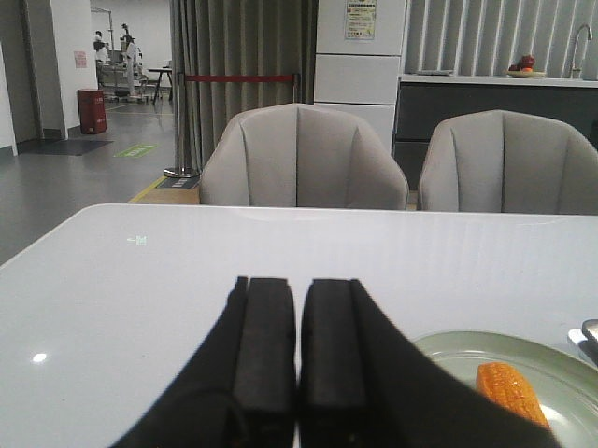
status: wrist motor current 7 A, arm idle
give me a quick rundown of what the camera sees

A white table with an orange item on a pale plate, black gripper fingers in front, and two light padded chairs behind it in a large room.

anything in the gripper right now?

No, nothing visible

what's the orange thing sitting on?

A pale plate on the table

distance from camera to pixel (237,238), in centimetres? Tell me briefly.

Along the camera's viewing axis, pixel (237,238) is 72.9 centimeters out.

Compared with the plate at (468,349), is pixel (292,370) closer to the camera? Yes or no?

Yes

is pixel (449,142) further away than 70 centimeters from cam
Yes or no?

Yes

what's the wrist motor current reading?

7 A

depth check: pixel (489,368) beyond pixel (416,333)? Yes or no?

No

